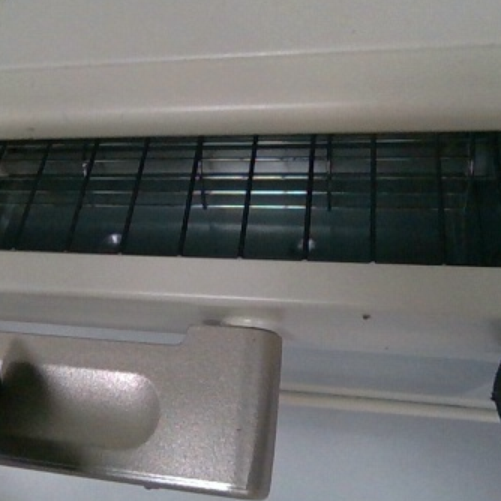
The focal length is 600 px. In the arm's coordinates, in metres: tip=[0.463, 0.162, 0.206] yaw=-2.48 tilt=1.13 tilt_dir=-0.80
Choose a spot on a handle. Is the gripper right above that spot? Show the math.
Handle: pixel (135, 419)
Where the gripper would land: (233, 371)
Gap right in the picture ≈ -0.015 m
Gap up in the picture ≈ -0.009 m
Picture right, in the arm's axes = (cos(yaw), sin(yaw)) = (cos(-2.48), sin(-2.48)) = (-0.789, -0.614)
Picture up, in the arm's axes = (-sin(yaw), cos(yaw)) = (0.614, -0.789)
Move = gap right × picture right + gap up × picture up = -0.015 × (-0.789, -0.614) + (-0.009) × (0.614, -0.789) = (0.006, 0.016) m
New position = tip + move = (0.463, 0.162) + (0.006, 0.016) = (0.469, 0.178) m
Length of the move = √(0.006² + 0.016²) = 0.017 m
Lined up (within 0.02 m)? 0.017 < 0.02, so yes
